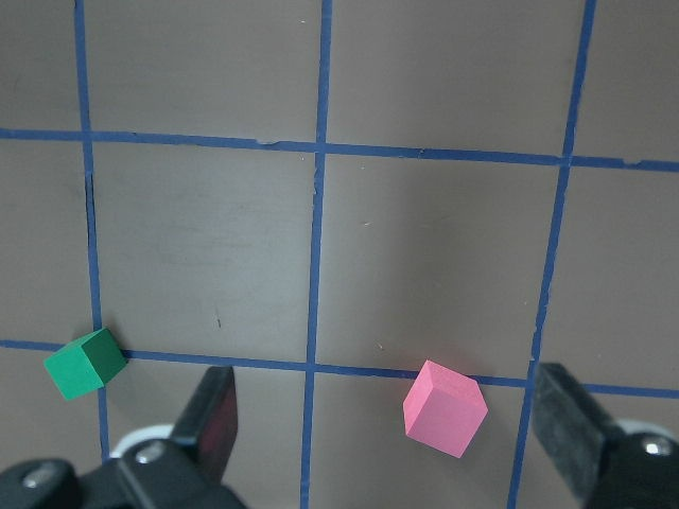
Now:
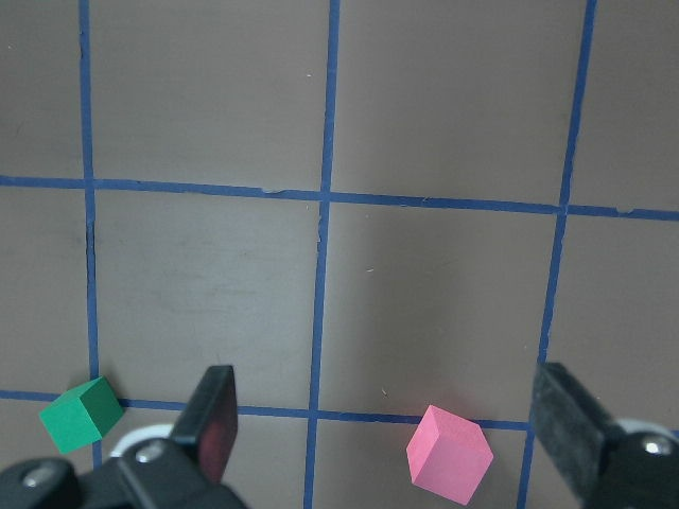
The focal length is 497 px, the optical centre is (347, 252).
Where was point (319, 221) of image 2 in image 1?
[315, 172]
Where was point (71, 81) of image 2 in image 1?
[66, 31]
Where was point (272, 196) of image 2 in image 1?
[267, 148]
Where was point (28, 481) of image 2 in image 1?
on the gripper
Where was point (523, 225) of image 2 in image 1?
[524, 177]
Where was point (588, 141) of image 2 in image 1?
[594, 88]
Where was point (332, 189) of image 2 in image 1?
[328, 140]
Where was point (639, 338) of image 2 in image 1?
[643, 295]
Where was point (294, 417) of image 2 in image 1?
[291, 370]
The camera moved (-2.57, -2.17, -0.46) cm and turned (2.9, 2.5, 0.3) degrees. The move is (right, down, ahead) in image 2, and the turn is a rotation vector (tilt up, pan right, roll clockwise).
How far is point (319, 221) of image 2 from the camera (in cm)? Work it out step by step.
Match in image 1: (315, 172)
Lens distortion: small
Without the rotation = (315, 172) rotated by (-2.9, -2.5, -0.3) degrees = (293, 198)
Parallax in x = 293 - 319 = -26 px
Pixels from centre = 293 - 347 = -54 px
Depth = (focal length * move right - pixels from centre * move ahead) / parallax = (497 * (-2.57) - (-54) * (-0.46)) / (-26) = (-1277.29 - 24.84) / (-26) = -1302.13 / (-26) = 50.1 cm
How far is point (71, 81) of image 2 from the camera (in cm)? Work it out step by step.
Match in image 1: (66, 31)
Lens distortion: small
Without the rotation = (66, 31) rotated by (-2.9, -2.5, -0.3) degrees = (42, 57)
Parallax in x = 42 - 71 = -29 px
Pixels from centre = 42 - 347 = -305 px
Depth = (focal length * move right - pixels from centre * move ahead) / parallax = (497 * (-2.57) - (-305) * (-0.46)) / (-29) = (-1277.29 - 140.3) / (-29) = -1417.59 / (-29) = 48.9 cm
